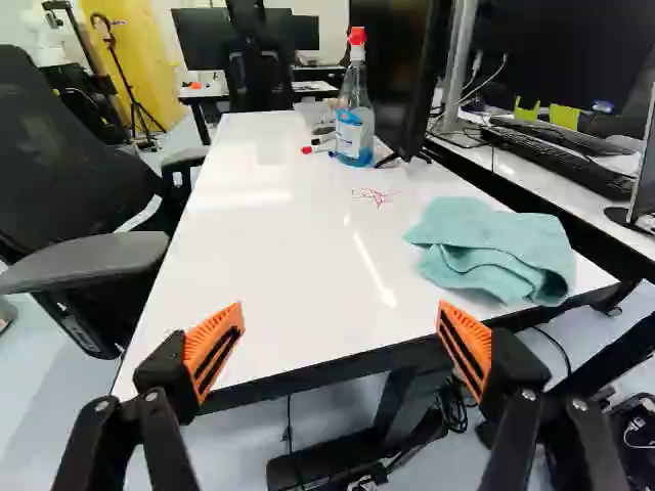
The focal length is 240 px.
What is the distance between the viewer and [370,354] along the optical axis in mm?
239

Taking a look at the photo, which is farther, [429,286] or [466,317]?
[429,286]

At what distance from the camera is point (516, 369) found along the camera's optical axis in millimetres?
106

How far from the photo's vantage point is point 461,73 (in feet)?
2.347

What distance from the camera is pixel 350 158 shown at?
61.5cm

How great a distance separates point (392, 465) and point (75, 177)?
3.486 feet

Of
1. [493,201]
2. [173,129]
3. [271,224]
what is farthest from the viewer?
[173,129]

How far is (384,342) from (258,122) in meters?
0.910

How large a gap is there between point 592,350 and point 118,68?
5.110 m

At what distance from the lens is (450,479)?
73.1 centimetres

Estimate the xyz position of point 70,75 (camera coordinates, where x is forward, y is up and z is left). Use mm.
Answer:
(2290, 1788, 2653)

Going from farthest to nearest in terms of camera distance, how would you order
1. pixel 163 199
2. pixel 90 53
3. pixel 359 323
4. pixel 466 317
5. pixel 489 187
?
pixel 90 53 > pixel 163 199 > pixel 489 187 > pixel 359 323 > pixel 466 317

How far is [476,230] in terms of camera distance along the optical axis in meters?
0.337

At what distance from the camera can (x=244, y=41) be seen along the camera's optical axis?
1.102 m

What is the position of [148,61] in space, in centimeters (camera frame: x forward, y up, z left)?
(314.6, 255.9, 249.3)

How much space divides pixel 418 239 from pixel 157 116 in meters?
4.521

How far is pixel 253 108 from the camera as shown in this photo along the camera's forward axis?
1351 millimetres

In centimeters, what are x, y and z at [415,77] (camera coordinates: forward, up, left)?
(45.7, 33.5, -14.6)

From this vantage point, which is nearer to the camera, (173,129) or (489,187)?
(489,187)

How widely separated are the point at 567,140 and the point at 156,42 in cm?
520.9

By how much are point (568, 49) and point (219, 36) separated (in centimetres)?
165.1

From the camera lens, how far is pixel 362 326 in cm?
25.2

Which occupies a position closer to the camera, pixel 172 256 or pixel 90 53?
pixel 172 256
